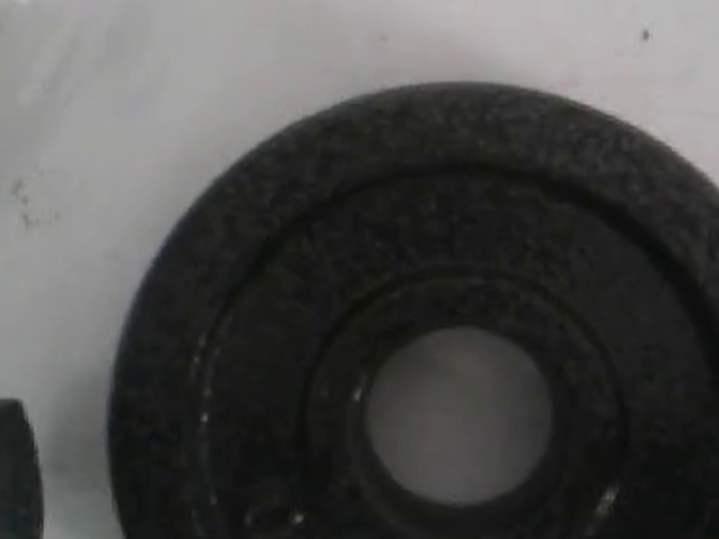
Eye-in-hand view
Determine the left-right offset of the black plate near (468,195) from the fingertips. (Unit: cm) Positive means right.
+0.6
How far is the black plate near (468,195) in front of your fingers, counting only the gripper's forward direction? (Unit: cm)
1.4
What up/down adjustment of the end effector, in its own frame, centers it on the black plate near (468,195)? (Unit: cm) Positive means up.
+3.0
